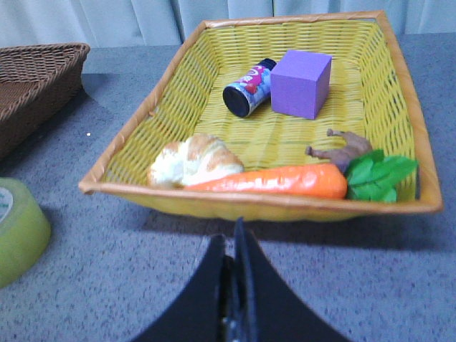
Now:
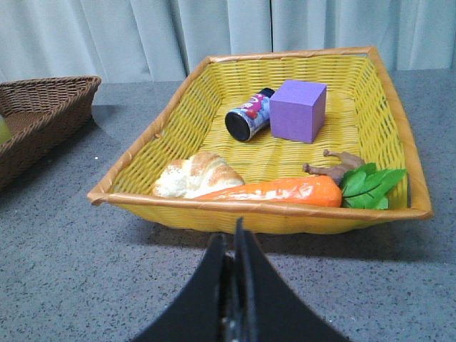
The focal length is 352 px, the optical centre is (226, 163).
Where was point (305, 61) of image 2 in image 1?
[308, 26]
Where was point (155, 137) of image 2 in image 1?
[149, 115]
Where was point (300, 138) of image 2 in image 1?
[302, 113]
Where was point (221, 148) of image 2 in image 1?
[219, 124]
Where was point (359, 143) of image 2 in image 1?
[364, 120]
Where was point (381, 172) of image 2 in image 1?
[389, 160]
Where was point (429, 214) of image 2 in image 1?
[439, 208]
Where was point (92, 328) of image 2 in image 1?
[89, 320]
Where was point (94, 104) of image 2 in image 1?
[84, 72]
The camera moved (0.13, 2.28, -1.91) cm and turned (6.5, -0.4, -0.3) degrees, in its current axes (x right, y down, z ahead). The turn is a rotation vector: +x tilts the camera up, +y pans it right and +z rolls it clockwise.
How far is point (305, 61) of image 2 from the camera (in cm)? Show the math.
Match in image 1: (308, 26)
Lens distortion: small
Without the rotation = (308, 26) rotated by (-6.5, 0.4, 0.3) degrees = (308, 70)
Shift in y = 70 - 61 = 9 px, too small to triangulate
Estimated depth ≈ 58.3 cm
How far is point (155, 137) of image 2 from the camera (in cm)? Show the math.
Match in image 1: (149, 115)
Lens distortion: small
Without the rotation = (149, 115) rotated by (-6.5, 0.4, 0.3) degrees = (152, 155)
Shift in y = 155 - 137 = 18 px
Pixels from centre = 155 - 163 = -8 px
Depth = (focal length * move down - pixels from centre * move ahead) / shift = (352 * 2.28 - (-8) * (-1.91)) / 18 = (802.56 - 15.28) / 18 = 787.28 / 18 = 43.7 cm
